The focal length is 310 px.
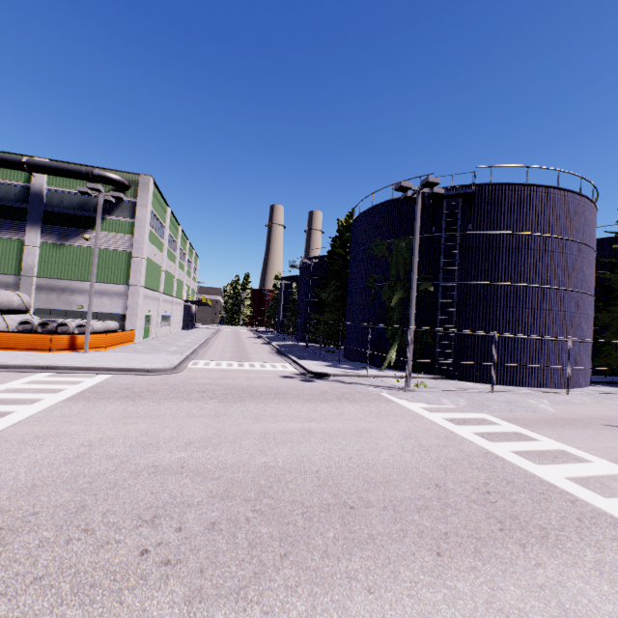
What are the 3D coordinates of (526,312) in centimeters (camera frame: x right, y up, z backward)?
(1298, -20, -1842)

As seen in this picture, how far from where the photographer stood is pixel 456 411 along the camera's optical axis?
12062mm

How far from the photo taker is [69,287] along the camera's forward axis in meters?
26.3

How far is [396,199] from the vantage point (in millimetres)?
22031

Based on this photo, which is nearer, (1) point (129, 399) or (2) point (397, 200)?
(1) point (129, 399)

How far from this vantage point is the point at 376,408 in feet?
38.3

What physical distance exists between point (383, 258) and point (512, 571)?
782 inches

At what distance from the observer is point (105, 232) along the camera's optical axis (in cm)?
2705

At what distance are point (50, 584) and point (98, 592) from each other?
576mm

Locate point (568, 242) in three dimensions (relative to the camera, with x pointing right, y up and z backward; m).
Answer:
(15.98, 4.08, -19.05)

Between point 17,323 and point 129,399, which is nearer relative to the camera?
point 129,399

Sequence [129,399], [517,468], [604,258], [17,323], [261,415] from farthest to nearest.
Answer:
1. [604,258]
2. [17,323]
3. [129,399]
4. [261,415]
5. [517,468]

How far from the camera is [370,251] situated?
933 inches

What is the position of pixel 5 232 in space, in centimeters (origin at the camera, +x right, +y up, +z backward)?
(-2486, 628, -2530)

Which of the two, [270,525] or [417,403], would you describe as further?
[417,403]

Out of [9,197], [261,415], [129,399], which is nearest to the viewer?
[261,415]

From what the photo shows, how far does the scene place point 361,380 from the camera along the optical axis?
658 inches

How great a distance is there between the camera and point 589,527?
5172 millimetres

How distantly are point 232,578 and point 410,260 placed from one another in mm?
19844

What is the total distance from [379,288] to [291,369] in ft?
28.8

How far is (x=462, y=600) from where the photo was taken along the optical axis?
3602 mm

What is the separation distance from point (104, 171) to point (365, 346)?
25816 millimetres

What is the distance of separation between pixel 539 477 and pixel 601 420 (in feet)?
27.7
